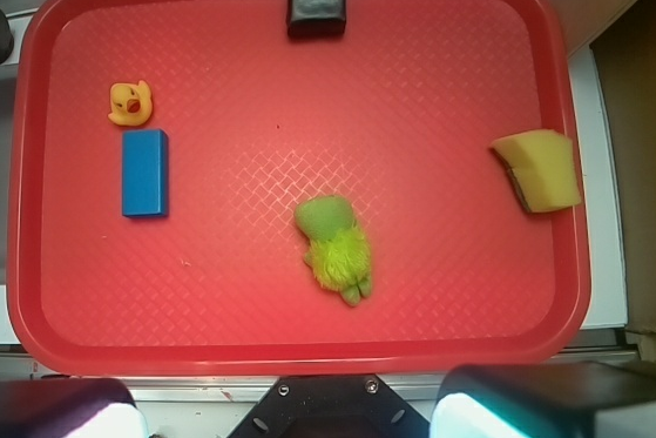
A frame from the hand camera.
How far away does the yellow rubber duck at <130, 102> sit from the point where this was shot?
I'd estimate 0.270 metres.
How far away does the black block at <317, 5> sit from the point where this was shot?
I'd estimate 0.265 metres.
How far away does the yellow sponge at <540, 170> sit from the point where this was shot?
I'd estimate 0.251 metres.
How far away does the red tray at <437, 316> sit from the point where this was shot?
I'd estimate 0.270 metres.
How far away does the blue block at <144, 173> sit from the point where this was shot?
I'd estimate 0.270 metres.
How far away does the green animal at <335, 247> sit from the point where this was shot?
I'd estimate 0.253 metres.
